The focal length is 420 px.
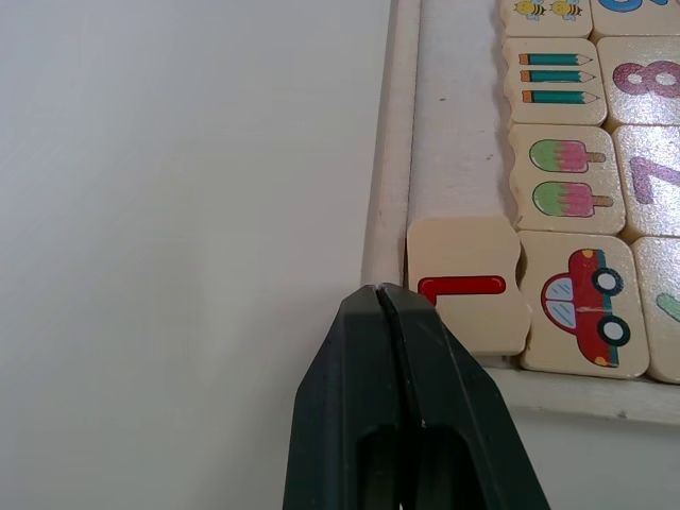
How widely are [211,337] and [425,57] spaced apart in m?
0.11

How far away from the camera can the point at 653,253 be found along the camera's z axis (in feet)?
0.33

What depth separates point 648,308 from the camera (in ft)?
0.31

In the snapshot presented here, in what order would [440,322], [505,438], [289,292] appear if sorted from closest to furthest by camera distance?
[505,438] < [440,322] < [289,292]

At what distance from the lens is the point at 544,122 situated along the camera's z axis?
0.390 feet

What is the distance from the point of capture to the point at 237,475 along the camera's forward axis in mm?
91

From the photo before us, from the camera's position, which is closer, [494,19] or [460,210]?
[460,210]

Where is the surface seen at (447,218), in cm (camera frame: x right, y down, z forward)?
(2.8, -1.0, 11.1)

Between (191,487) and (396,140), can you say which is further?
(396,140)

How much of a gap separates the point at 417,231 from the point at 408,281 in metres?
0.01

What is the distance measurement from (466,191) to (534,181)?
18 mm

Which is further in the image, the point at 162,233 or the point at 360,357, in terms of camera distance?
the point at 162,233

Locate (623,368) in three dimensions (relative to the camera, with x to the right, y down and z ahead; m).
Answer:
(0.061, 0.025, 0.090)

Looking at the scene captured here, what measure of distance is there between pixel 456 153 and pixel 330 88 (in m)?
0.05

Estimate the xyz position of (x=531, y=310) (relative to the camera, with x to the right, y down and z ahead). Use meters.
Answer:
(0.045, 0.013, 0.097)

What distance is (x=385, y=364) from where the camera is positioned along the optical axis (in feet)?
0.23

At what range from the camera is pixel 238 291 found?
11.0 cm

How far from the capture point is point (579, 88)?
0.401 ft

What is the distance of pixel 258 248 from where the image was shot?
0.377 ft

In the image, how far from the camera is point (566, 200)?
108mm

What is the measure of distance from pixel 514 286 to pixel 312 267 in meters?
0.05

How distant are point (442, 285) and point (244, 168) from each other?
6.8 cm

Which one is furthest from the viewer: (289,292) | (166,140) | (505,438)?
(166,140)
